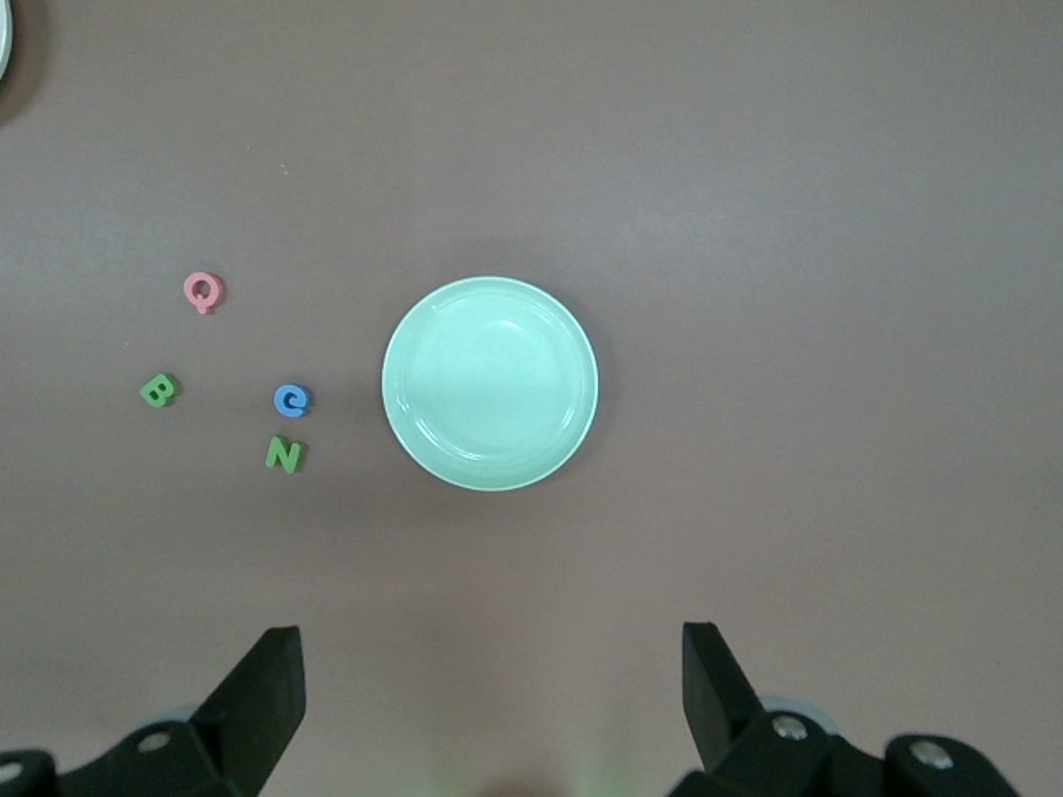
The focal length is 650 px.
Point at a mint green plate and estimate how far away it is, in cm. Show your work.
Location: (489, 361)
Edge pixels: (382, 384), (597, 384)
Span in the image = 597 - 382 = 215 px
True span ≈ 19.7 cm
Depth = focal length · true span / span in the image = 650 · 19.7 / 215 = 59.6 cm
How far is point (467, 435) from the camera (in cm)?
62.0
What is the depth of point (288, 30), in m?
0.57
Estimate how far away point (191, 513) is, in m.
0.64
